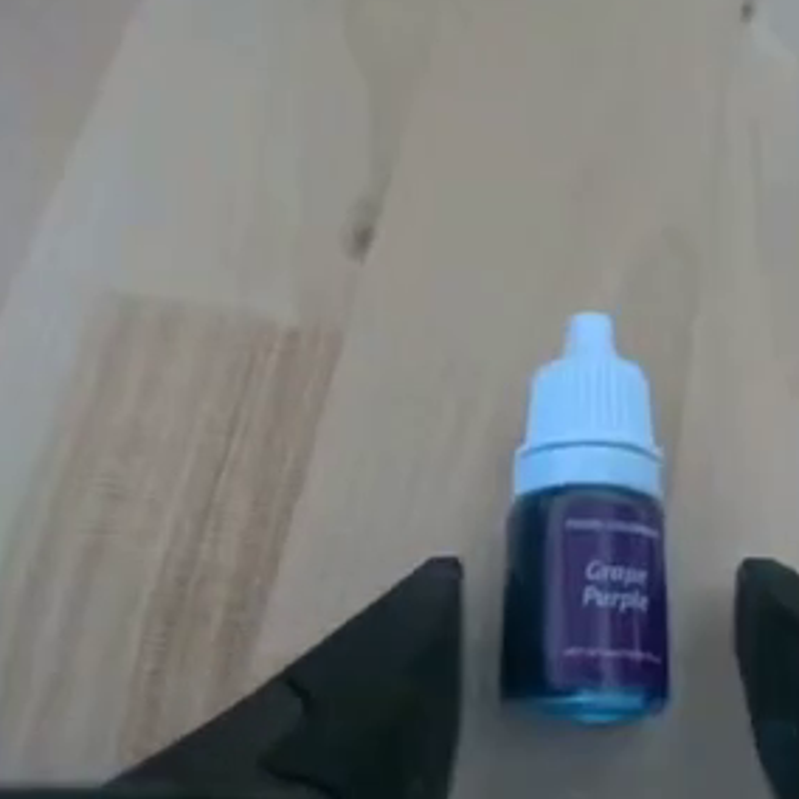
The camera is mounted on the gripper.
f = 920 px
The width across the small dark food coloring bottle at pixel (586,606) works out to 1.7 centimeters.
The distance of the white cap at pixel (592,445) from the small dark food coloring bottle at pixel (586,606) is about 1.8 centimeters.
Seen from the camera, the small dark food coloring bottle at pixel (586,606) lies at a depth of 9.7 centimeters.
